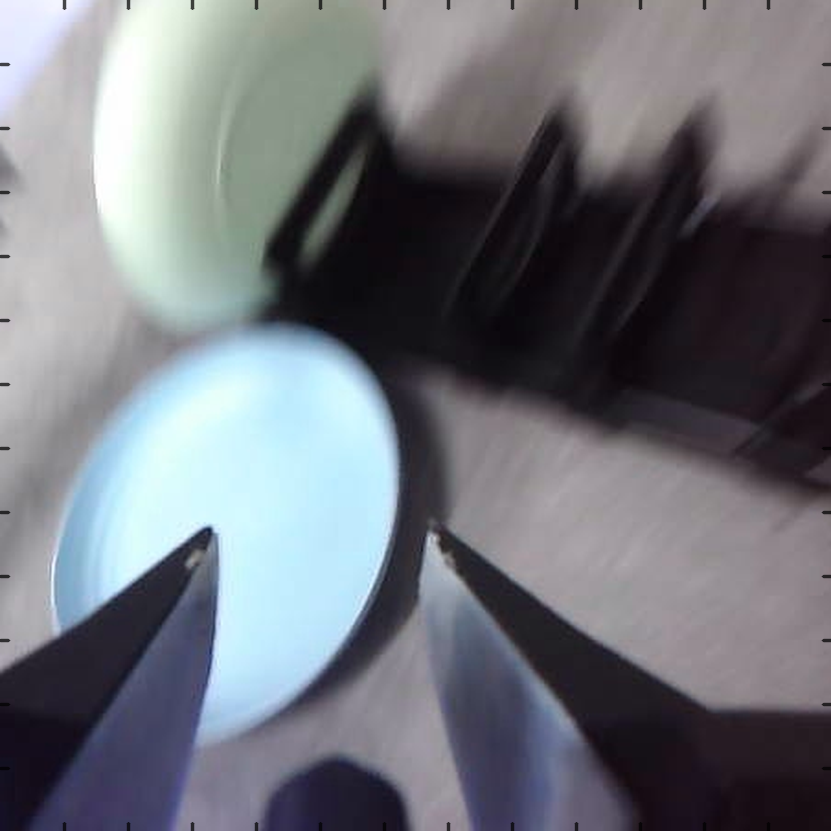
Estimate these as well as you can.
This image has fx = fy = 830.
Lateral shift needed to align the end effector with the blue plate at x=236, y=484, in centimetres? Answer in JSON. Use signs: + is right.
{"right_cm": -4.5}
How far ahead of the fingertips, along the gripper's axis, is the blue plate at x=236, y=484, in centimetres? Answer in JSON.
{"answer_cm": 26.9}
